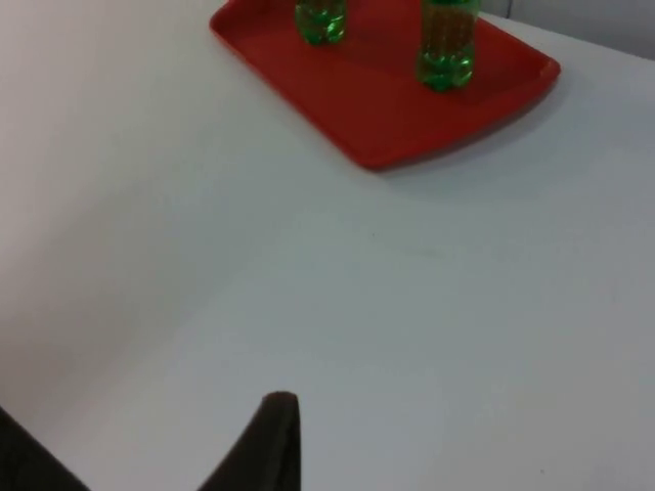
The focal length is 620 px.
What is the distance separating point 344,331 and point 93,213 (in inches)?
10.53

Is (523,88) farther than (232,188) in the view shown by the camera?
Yes

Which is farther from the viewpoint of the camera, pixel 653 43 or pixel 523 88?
pixel 653 43

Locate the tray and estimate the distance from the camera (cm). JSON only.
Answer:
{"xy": [379, 103], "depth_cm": 65.2}

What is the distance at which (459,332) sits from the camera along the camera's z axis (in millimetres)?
466

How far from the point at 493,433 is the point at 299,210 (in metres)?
0.256

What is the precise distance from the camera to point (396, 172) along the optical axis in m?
0.588

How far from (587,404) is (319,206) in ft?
0.895

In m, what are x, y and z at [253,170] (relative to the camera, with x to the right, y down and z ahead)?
(-0.070, -0.090, 0.602)

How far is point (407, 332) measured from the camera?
46.8cm

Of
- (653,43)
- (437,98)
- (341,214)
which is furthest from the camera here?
(653,43)

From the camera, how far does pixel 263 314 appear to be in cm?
48.8

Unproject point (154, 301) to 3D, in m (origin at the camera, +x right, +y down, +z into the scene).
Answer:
(-0.139, 0.031, 0.504)

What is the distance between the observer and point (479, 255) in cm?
51.4

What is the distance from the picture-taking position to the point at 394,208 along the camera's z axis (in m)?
0.556

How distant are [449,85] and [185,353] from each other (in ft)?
1.285

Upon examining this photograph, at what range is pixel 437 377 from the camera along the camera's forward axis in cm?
44.2

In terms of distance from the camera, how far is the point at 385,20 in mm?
759
